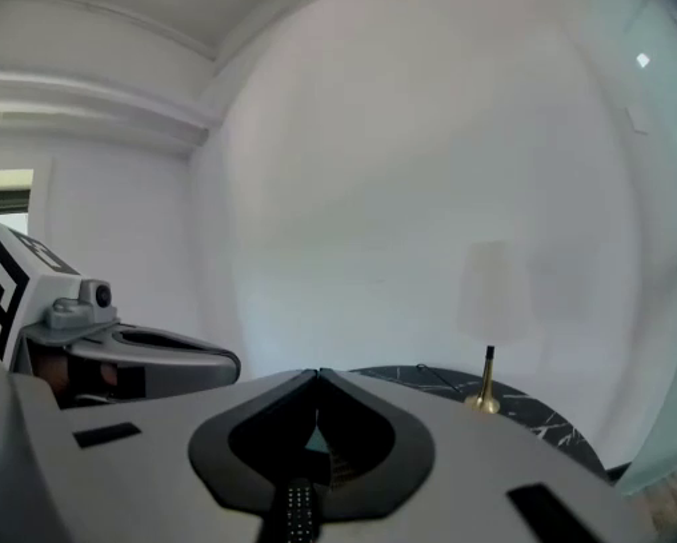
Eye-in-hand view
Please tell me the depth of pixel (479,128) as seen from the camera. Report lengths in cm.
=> 45.3 centimeters from the camera.
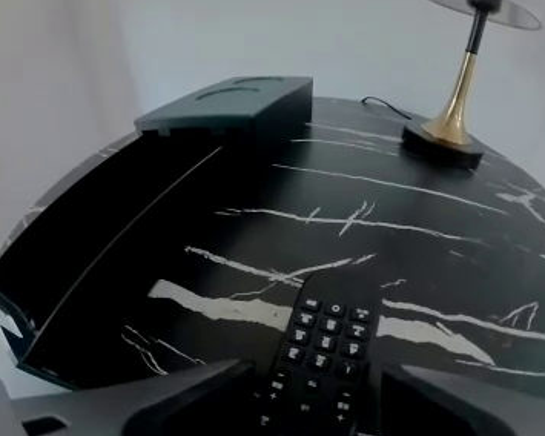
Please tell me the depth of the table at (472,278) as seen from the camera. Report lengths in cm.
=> 12.4 centimeters from the camera.
